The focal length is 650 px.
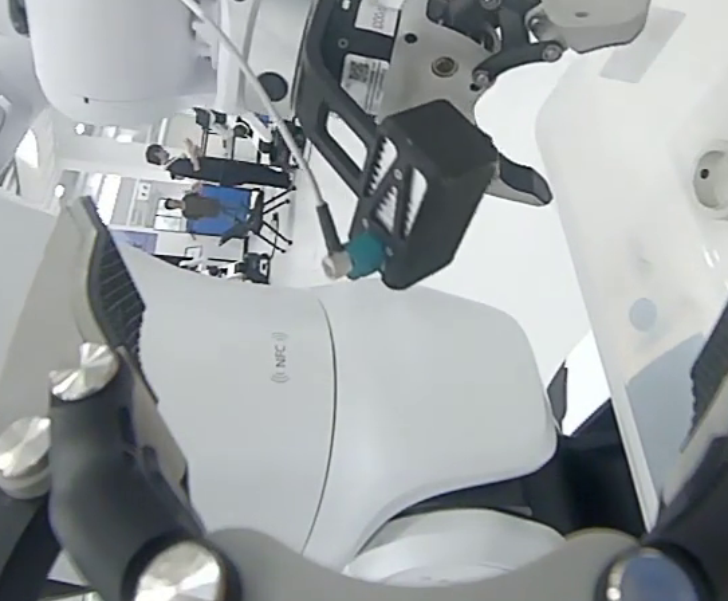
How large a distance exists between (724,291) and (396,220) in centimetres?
26.7

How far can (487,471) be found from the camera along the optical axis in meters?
0.51

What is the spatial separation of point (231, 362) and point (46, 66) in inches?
9.91

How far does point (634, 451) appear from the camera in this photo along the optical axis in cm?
33.5

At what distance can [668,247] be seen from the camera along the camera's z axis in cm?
42.8

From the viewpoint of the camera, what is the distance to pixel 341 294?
55.1cm

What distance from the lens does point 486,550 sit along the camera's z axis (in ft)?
1.65

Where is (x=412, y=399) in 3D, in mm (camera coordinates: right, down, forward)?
(42, 72, 502)

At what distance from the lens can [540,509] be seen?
1.781ft

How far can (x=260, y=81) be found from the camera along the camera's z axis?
0.27 metres

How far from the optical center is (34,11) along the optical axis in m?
0.26

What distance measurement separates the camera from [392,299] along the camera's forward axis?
0.55 metres

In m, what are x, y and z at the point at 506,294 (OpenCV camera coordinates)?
(0.438, -0.016, 1.891)

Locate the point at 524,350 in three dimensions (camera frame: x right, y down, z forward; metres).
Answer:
(0.146, 0.043, 0.568)

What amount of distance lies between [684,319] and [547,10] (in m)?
0.25

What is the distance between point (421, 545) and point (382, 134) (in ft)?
1.22
